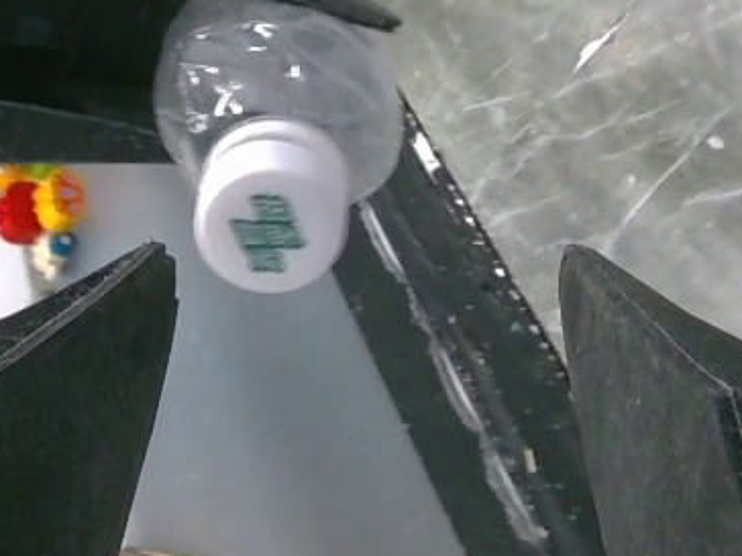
> Printing this photo line by line beginning at the top, would the white cap seen at [270, 225] start printing later than the bottle seen at [280, 113]?
(A) yes
(B) no
(A)
> If the robot must leave behind whichever item appears nearer the bottom of the photo, which of the bottle seen at [280, 113] or the white cap seen at [270, 225] does it take?
(A) the bottle
(B) the white cap
(A)
